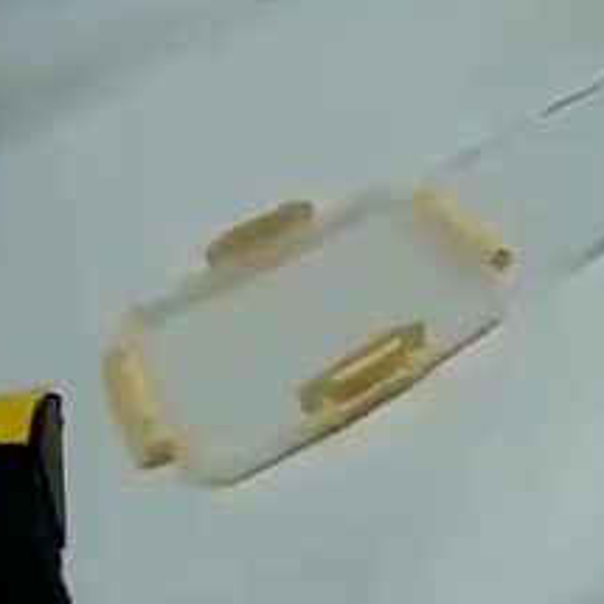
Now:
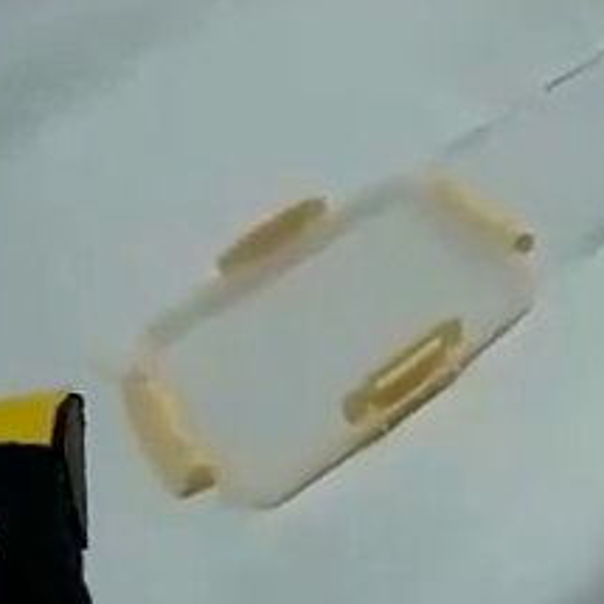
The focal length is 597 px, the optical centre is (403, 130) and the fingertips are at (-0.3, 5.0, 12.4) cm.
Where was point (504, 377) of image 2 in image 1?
[468, 383]
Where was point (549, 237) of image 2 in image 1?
[526, 254]
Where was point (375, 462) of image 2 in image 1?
[333, 452]
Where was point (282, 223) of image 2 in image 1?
[268, 222]
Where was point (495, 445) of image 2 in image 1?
[449, 447]
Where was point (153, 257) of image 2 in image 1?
[149, 243]
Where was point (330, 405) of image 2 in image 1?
[289, 395]
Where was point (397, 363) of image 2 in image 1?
[354, 360]
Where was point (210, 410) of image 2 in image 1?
[181, 391]
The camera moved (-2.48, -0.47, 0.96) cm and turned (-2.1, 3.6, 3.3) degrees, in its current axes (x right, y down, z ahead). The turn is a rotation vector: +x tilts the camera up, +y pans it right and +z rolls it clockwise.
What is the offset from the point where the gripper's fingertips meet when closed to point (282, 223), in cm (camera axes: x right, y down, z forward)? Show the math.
Same point in image 1: (268, 222)
Lens distortion: small
Without the rotation = (268, 222) rotated by (2.1, -3.6, -3.3) degrees = (234, 210)
Parallax in x = 234 − 282 = -48 px
Pixels from centre = 234 − 403 = -169 px
Depth = (focal length × move right − pixels from centre × move ahead) ÷ parallax = (597 × (-2.48) − (-169) × 0.96) ÷ (-48) = (-1480.56 − (-162.24)) ÷ (-48) = -1318.32 ÷ (-48) = 27.5 cm
Right of the camera ≈ -5.7 cm
Down from the camera ≈ 4.4 cm
Offset = (right, down, depth) − fingertips = (-5.7, 4.4, 27.5) − (-0.3, 5.0, 12.4) = (-5.4, -0.6, 15.1) cm
Would the fingertips close on that exact spot? no
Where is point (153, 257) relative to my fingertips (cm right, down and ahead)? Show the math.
Same point in image 1: (149, 243)
Lens distortion: noticeable, but triangulation still works here
Without the rotation = (149, 243) rotated by (2.1, -3.6, -3.3) degrees = (112, 239)
Parallax in x = 112 − 153 = -41 px
Pixels from centre = 112 − 403 = -291 px
Depth = (focal length × move right − pixels from centre × move ahead) ÷ parallax = (597 × (-2.48) − (-291) × 0.96) ÷ (-41) = (-1480.56 − (-279.36)) ÷ (-41) = -1201.2 ÷ (-41) = 29.3 cm
Right of the camera ≈ -13.4 cm
Down from the camera ≈ 6.7 cm
Offset = (right, down, depth) − fingertips = (-13.4, 6.7, 29.3) − (-0.3, 5.0, 12.4) = (-13.1, 1.7, 16.9) cm
Would the fingertips close on that exact spot? no
